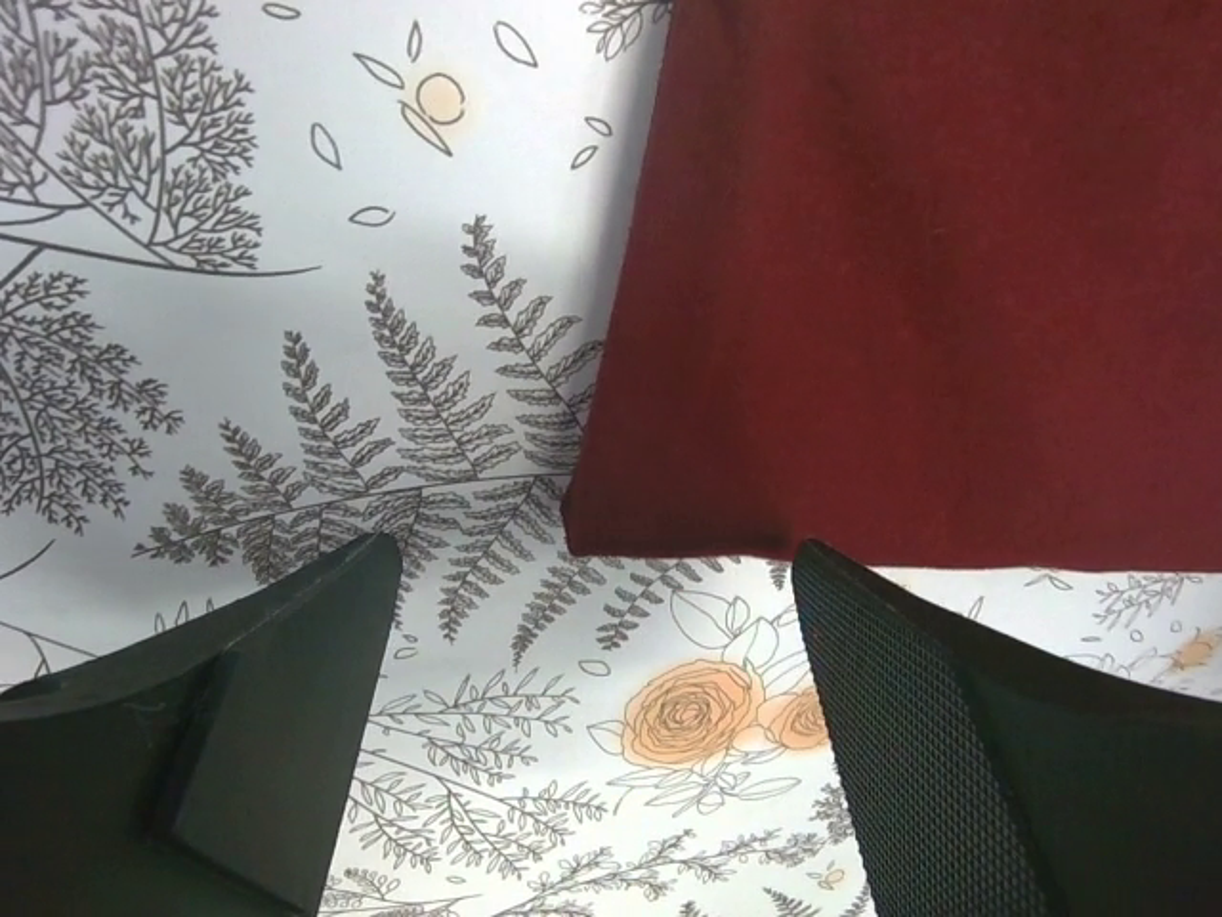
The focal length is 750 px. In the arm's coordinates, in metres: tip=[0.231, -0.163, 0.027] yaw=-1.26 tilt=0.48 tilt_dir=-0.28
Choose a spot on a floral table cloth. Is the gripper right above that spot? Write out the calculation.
Floral table cloth: pixel (312, 234)
Going straight down, the gripper lands at: (582, 540)
Gap right in the picture ≈ -0.043 m
Gap up in the picture ≈ 0.062 m
Picture right, in the arm's axes = (cos(yaw), sin(yaw)) = (cos(-1.26), sin(-1.26)) = (0.306, -0.952)
Picture up, in the arm's axes = (-sin(yaw), cos(yaw)) = (0.952, 0.306)
Move = gap right · picture right + gap up · picture up = -0.043 · (0.306, -0.952) + 0.062 · (0.952, 0.306) = (0.046, 0.060) m
New position = tip + move = (0.231, -0.163) + (0.046, 0.060) = (0.277, -0.103) m
Distance to move = √(0.046² + 0.060²) = 0.076 m
Lined up (within 0.02 m)? 0.076 ≥ 0.02, so no
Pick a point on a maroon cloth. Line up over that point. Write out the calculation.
Maroon cloth: pixel (919, 314)
Going straight down, the gripper lands at: (582, 540)
Gap right in the picture ≈ 0.068 m
Gap up in the picture ≈ 0.043 m
Picture right, in the arm's axes = (cos(yaw), sin(yaw)) = (cos(-1.26), sin(-1.26)) = (0.306, -0.952)
Picture up, in the arm's axes = (-sin(yaw), cos(yaw)) = (0.952, 0.306)
Move = gap right · picture right + gap up · picture up = 0.068 · (0.306, -0.952) + 0.043 · (0.952, 0.306) = (0.062, -0.052) m
New position = tip + move = (0.231, -0.163) + (0.062, -0.052) = (0.293, -0.215) m
Distance to move = √(0.062² + (-0.052)²) = 0.081 m
Lined up already (within 0.02 m)? 0.081 ≥ 0.02, so no
